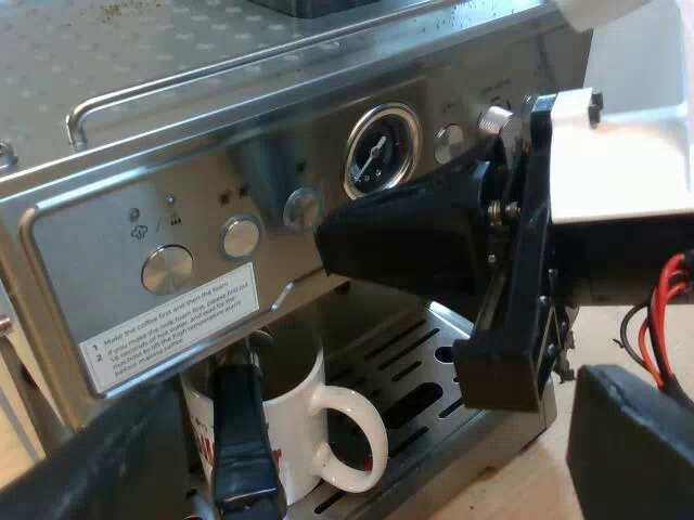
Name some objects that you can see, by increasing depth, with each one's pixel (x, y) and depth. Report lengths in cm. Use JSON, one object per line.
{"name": "silver espresso machine", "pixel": [169, 169], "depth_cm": 21.4}
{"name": "black portafilter", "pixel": [426, 237], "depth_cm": 22.4}
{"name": "black portafilter", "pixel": [246, 483], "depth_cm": 24.9}
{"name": "white coffee mug", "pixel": [295, 418], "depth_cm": 36.1}

